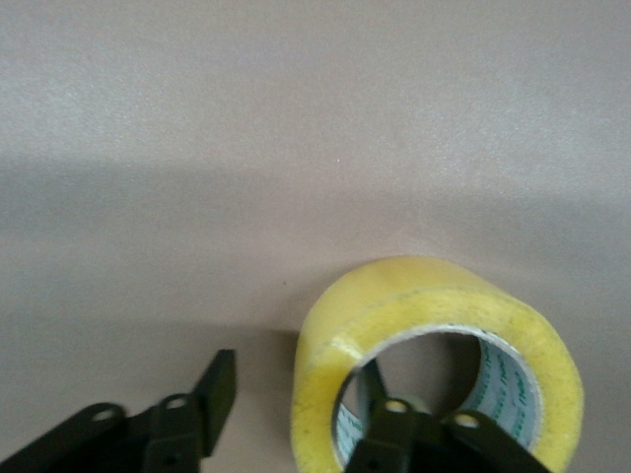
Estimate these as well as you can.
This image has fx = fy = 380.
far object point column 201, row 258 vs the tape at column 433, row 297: point column 201, row 258
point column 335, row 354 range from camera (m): 0.133
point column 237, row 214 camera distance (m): 0.170
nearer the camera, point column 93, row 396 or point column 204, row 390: point column 204, row 390
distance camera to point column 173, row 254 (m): 0.172
